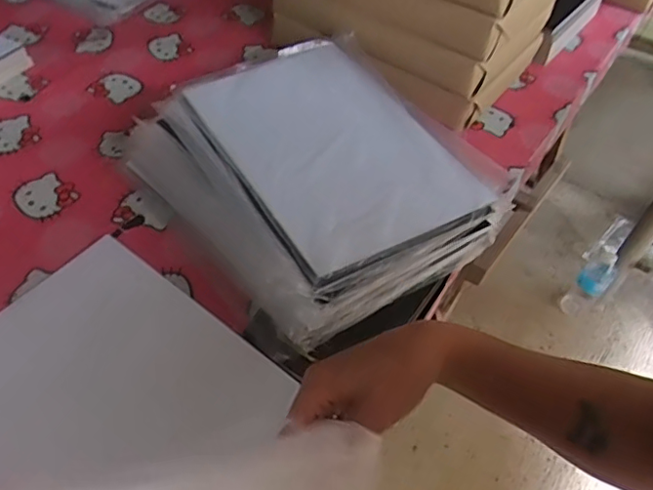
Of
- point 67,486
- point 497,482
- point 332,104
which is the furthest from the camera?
point 497,482

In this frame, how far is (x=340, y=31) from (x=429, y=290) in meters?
0.46

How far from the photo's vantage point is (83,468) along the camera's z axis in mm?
555

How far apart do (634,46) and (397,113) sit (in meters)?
1.74

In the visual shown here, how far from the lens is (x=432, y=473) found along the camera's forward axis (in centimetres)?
140.8

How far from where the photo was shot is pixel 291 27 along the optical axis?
3.151 ft

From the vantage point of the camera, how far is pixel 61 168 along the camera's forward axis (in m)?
0.79

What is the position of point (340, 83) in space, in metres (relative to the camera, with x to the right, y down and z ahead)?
(0.019, -0.235, 0.811)

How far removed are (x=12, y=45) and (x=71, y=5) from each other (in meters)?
0.17

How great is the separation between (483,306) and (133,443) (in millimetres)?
1410

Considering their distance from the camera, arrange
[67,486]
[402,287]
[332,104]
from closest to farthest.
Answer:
[67,486] → [402,287] → [332,104]

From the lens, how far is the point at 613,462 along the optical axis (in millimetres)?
403

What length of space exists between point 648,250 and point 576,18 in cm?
97.0

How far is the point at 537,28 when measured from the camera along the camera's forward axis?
0.93 m

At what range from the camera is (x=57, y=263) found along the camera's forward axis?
67.3 cm

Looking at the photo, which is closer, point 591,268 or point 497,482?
point 497,482

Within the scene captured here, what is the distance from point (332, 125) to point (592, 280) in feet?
4.22

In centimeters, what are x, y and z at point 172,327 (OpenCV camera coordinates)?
(-17.1, 9.1, 61.0)

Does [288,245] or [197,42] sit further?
[197,42]

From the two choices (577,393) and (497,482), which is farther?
(497,482)

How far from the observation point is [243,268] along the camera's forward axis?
2.115 ft

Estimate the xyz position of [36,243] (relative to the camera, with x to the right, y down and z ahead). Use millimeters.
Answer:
(-369, -2, 693)

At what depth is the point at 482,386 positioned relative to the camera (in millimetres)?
408
